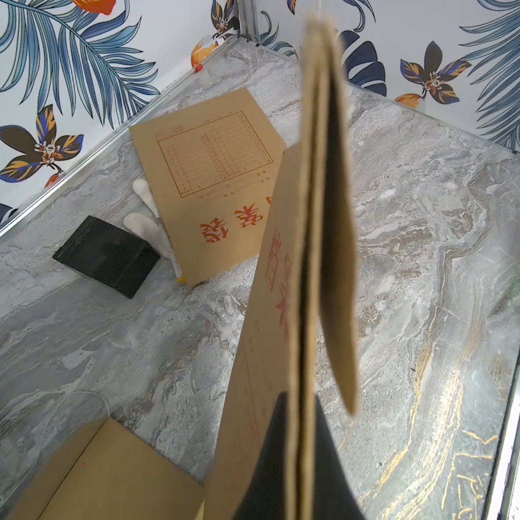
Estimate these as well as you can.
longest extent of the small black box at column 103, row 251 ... 4.3in
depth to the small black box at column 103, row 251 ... 15.1in
